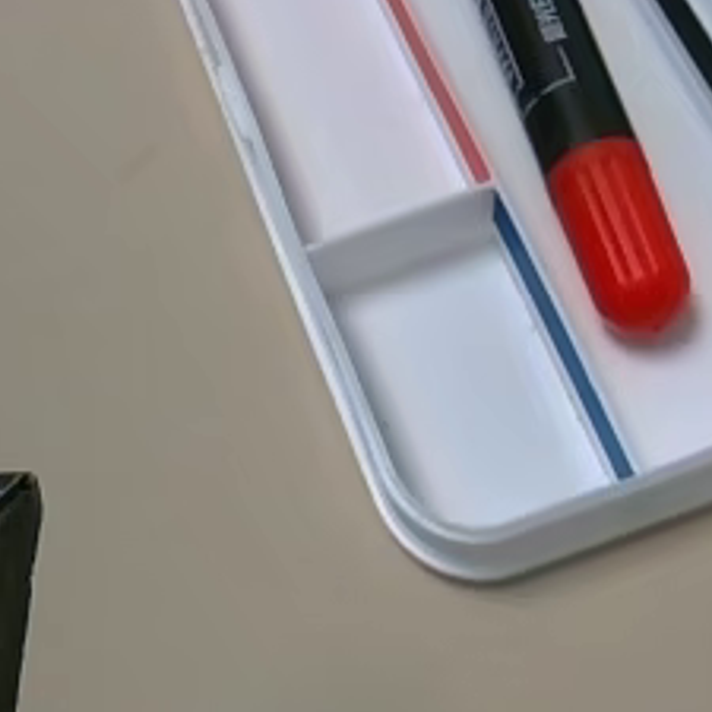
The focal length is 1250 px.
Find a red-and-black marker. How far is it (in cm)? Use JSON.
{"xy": [599, 178], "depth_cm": 21.6}
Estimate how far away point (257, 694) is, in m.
0.20
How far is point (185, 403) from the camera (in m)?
0.23
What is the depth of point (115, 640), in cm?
20.8
